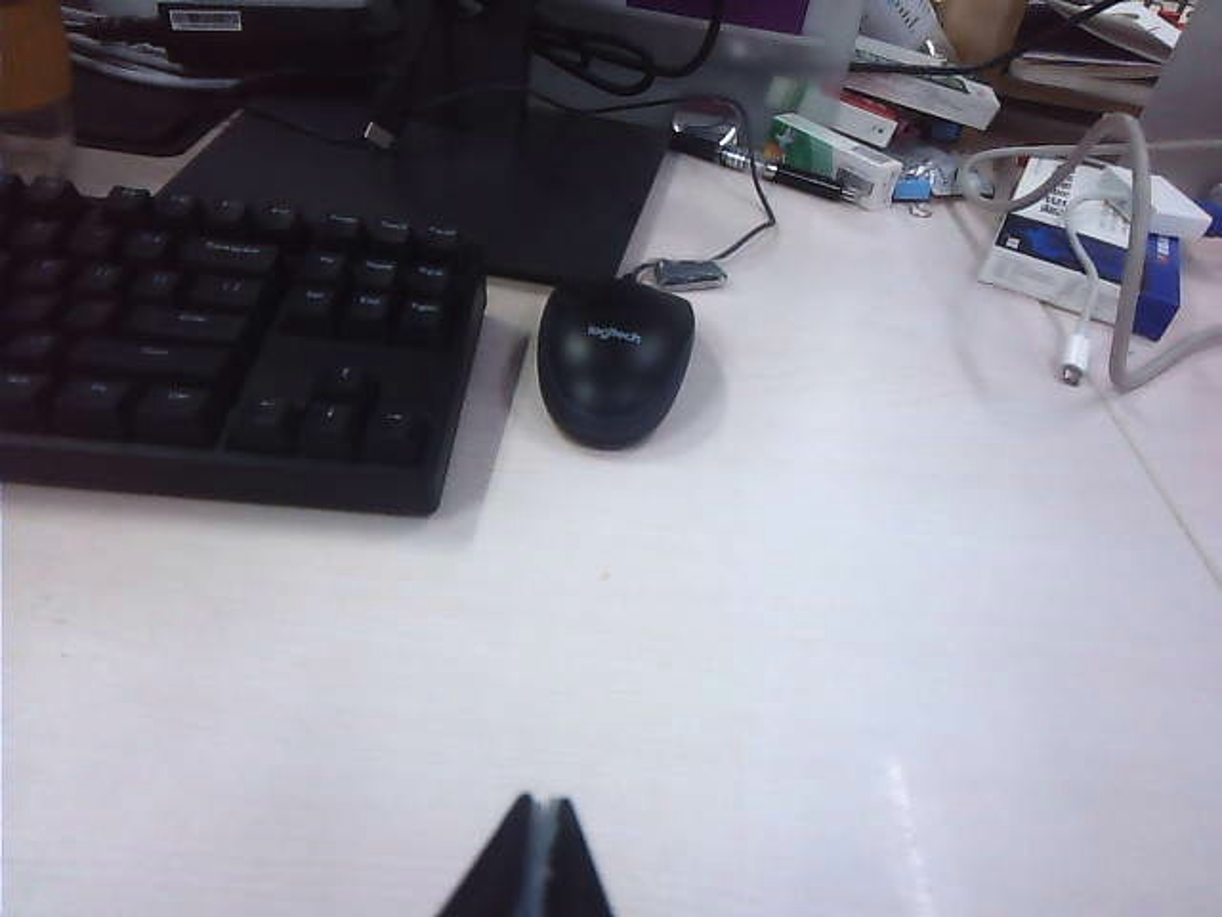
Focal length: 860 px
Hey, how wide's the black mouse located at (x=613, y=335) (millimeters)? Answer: ~56 millimeters.
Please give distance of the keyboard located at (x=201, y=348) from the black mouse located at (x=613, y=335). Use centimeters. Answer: ~14.1 centimeters.
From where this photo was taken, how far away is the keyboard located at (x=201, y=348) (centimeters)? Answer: ~28.7 centimeters.
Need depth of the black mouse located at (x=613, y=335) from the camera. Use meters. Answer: ~0.325 meters.
